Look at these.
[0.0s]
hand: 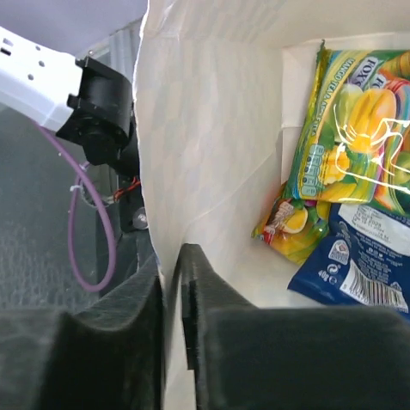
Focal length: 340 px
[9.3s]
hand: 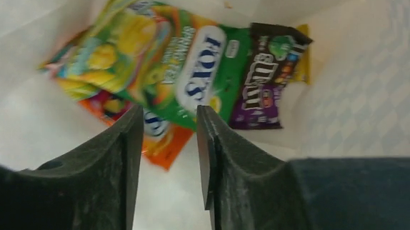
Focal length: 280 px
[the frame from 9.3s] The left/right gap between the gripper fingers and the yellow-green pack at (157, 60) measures 1.6 centimetres left.
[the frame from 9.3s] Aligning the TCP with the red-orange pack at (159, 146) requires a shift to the left.
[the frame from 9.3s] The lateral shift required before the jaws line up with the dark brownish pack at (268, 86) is 10.1 centimetres right.
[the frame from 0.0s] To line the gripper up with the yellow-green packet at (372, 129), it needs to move 14.3 centimetres right.
